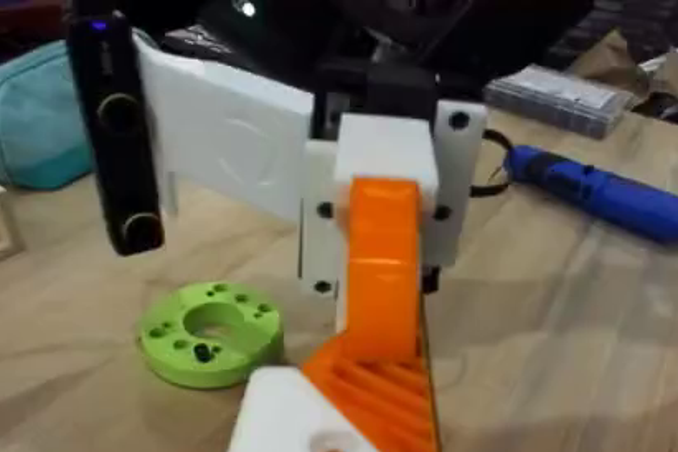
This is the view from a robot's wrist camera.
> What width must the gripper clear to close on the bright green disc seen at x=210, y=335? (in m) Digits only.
0.087
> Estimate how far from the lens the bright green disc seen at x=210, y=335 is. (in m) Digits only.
0.404
